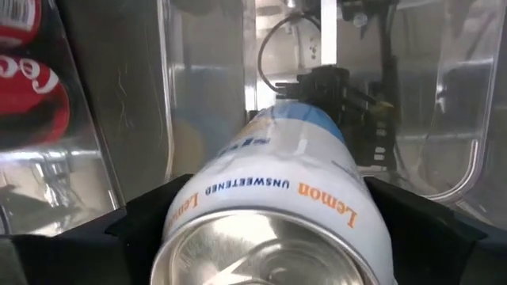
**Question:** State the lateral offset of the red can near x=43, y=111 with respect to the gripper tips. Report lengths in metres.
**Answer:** 0.159 to the left

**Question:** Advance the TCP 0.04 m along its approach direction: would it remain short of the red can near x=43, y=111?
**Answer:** yes

